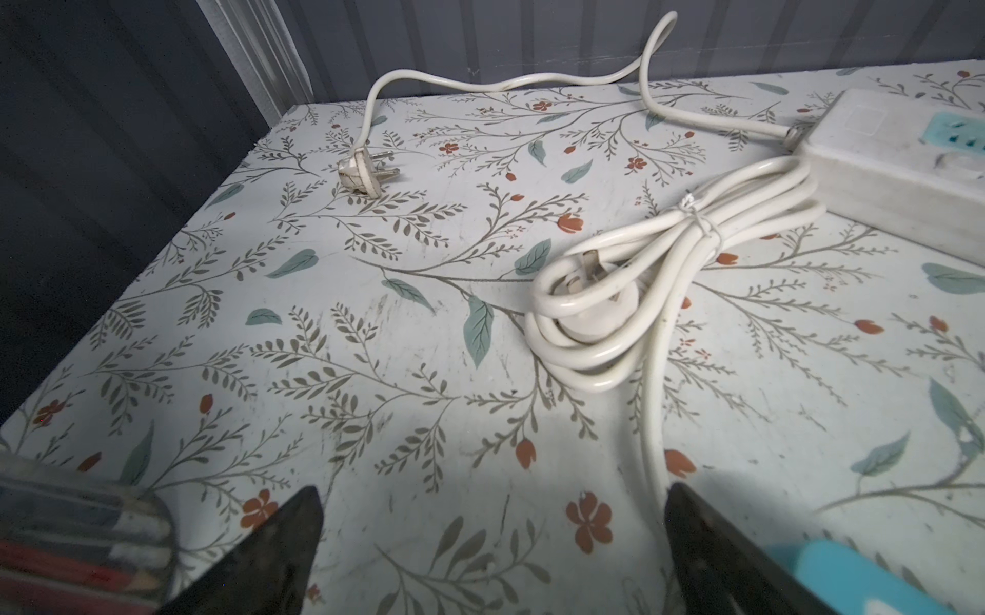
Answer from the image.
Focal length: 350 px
> If someone looks at a mirrored copy of this photo, which side, right or left, should they search for the white power strip at pixel x=901, y=160?
left
> Relative to the teal power strip at pixel x=864, y=580, is steering to the right a move away from or toward it?
toward
> Does reaching the white power strip at pixel x=901, y=160 with the camera take a longer move than reaching the teal power strip at pixel x=864, y=580?
yes
> Of the right or left border of the picture, which does the teal power strip at pixel x=864, y=580 sit nearer to?
right
